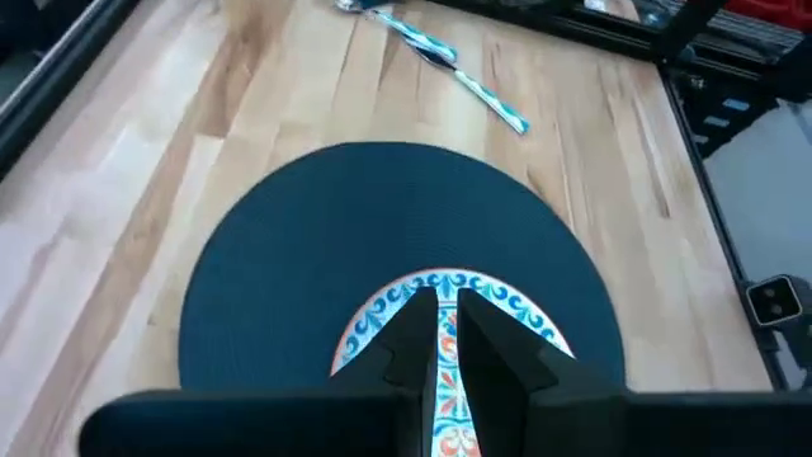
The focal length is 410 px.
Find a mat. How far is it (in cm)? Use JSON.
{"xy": [379, 217], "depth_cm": 39.6}
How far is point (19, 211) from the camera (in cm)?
32.8
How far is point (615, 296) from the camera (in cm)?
41.5
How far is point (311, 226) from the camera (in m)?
0.375
